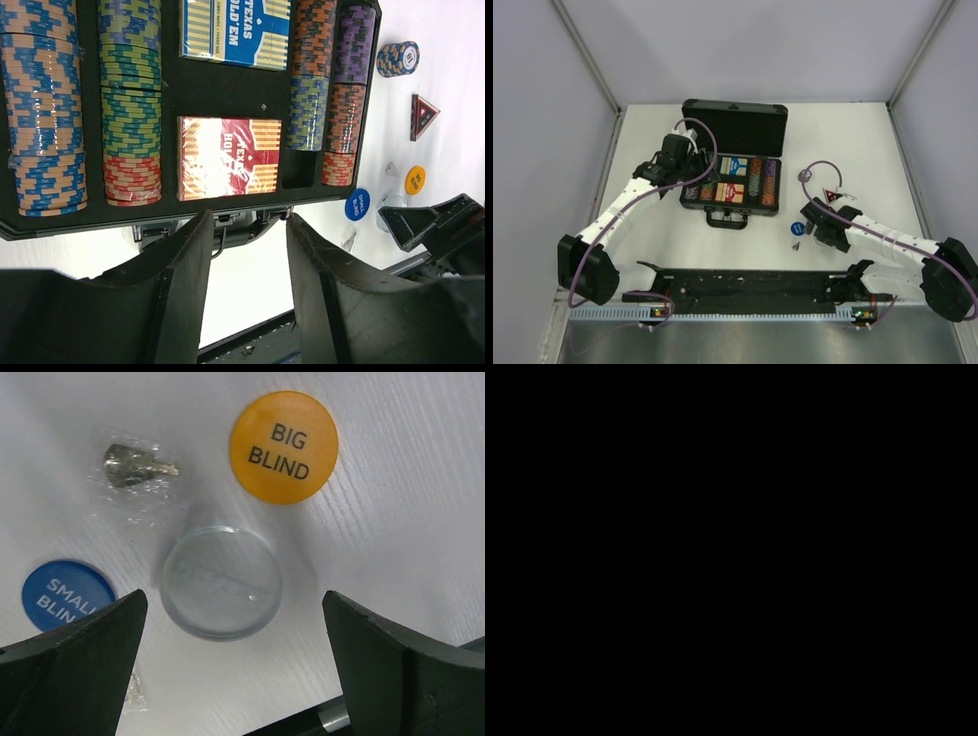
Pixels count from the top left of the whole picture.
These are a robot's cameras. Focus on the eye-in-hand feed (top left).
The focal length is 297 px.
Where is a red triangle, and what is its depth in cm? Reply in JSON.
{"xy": [424, 115], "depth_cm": 45.0}
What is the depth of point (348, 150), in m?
0.30
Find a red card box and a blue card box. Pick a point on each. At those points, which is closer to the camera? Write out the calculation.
Red card box: pixel (229, 169), depth ≈ 24.4 cm
Blue card box: pixel (236, 31), depth ≈ 22.0 cm
Compare the depths: 22.0 < 24.4
Closer: blue card box
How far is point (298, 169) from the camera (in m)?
0.31
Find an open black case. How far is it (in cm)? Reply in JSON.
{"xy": [228, 91], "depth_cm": 23.7}
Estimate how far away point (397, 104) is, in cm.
42.1
